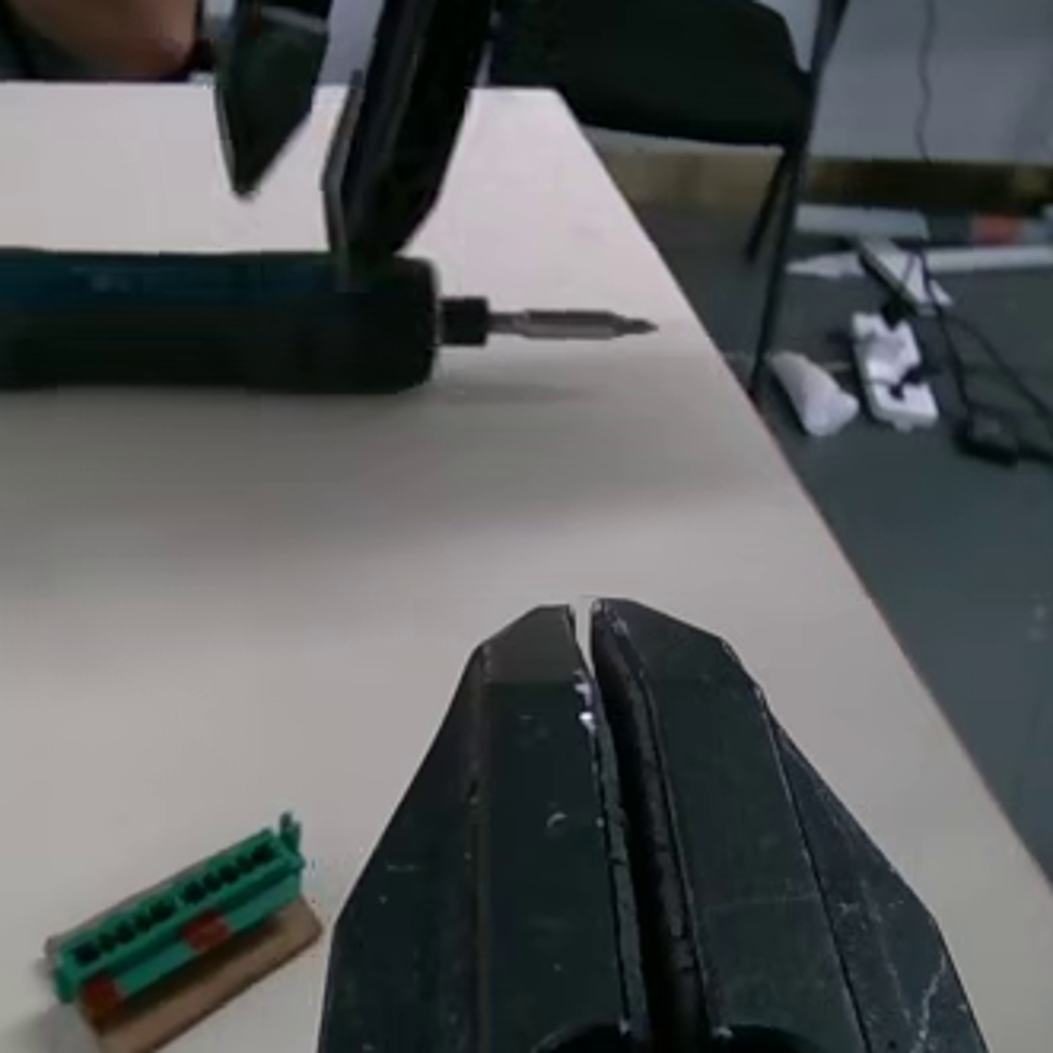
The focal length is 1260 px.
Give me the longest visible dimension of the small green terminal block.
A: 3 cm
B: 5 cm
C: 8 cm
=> B
